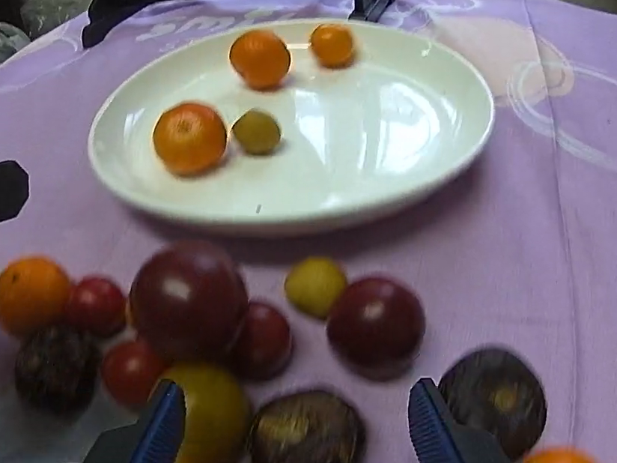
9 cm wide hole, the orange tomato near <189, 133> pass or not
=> yes
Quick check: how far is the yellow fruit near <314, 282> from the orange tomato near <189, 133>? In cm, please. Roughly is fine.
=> approx. 12 cm
